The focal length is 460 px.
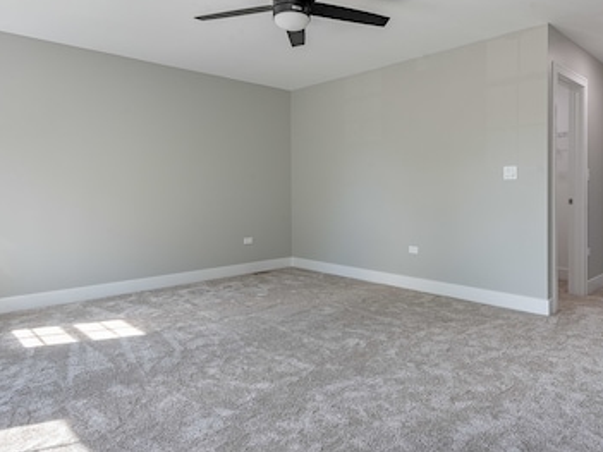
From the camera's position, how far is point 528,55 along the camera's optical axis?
12.5 feet

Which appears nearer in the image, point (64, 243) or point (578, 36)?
point (578, 36)

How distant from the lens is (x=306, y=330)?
3620 millimetres

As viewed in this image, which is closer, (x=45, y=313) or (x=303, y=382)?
(x=303, y=382)

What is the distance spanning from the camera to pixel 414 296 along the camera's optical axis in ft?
15.2

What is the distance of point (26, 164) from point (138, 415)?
124 inches

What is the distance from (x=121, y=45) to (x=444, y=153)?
11.2ft

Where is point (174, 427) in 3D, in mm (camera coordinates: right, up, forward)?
(-565, -919, 2244)

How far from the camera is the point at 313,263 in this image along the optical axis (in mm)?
6261

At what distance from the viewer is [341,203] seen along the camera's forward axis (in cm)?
583

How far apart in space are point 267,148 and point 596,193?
4070 mm

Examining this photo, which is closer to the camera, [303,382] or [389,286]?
[303,382]

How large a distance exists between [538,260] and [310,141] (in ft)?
11.2

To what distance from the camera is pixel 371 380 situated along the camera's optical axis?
2637 mm

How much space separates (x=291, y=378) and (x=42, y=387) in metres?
1.38

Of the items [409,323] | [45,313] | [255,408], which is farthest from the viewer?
[45,313]

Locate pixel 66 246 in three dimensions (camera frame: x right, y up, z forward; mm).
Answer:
(-2254, -186, 4796)

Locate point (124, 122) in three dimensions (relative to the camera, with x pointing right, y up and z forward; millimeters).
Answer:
(-1831, 1103, 5054)

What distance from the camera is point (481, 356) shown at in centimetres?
292

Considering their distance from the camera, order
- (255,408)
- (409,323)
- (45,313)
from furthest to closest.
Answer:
1. (45,313)
2. (409,323)
3. (255,408)

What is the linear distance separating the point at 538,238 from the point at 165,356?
3.11 meters

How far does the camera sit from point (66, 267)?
480 cm

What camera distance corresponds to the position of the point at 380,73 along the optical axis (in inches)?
205
